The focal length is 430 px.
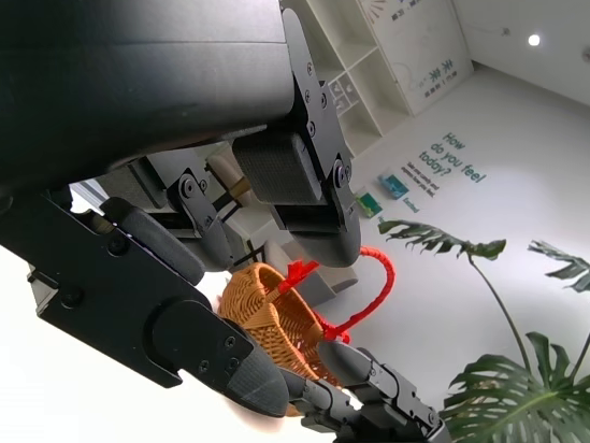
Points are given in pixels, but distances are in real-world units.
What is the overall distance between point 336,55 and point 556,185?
2148 mm

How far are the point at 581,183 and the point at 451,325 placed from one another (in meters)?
1.30

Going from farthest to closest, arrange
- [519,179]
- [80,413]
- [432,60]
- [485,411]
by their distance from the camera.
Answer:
[432,60] → [519,179] → [485,411] → [80,413]

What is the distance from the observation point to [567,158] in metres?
3.02

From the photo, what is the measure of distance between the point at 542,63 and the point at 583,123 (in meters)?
0.56

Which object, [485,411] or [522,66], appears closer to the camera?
[485,411]

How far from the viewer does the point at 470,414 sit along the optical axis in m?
1.41

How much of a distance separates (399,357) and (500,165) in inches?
66.00

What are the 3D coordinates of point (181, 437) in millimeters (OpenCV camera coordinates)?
(-86, 162, 316)

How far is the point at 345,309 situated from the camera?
3282mm

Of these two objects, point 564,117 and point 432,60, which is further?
point 432,60

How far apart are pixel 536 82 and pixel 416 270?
1.86 meters

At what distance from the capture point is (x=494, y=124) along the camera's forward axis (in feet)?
11.67

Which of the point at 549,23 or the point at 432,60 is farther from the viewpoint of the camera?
the point at 432,60

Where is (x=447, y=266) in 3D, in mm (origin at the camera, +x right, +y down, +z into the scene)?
(1086, 318, 3039)

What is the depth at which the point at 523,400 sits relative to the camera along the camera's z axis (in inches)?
56.07

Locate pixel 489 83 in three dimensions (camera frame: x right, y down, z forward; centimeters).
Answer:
(175.7, -125.1, 385.8)

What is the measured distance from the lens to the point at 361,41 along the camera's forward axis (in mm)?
3910

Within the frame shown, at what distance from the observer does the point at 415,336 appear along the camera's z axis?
2.87 m

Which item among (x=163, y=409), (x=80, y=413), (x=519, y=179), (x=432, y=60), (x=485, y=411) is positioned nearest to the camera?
(x=80, y=413)

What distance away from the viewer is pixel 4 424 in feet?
0.69

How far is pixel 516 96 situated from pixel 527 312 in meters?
1.97

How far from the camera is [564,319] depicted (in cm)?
245.4
